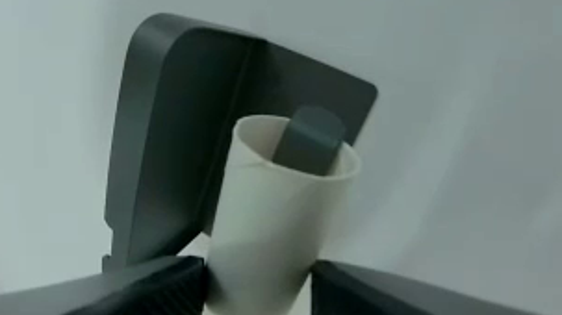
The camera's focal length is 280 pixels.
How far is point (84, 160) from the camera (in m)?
0.310
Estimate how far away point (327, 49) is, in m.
0.180
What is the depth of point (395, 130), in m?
0.173
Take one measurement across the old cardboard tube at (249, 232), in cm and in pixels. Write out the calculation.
True size ≈ 3.7 cm
Opposite edges: (215, 217), (313, 262)
Size in pixels = √((313 − 215)² + (262 − 217)²) = 108 px
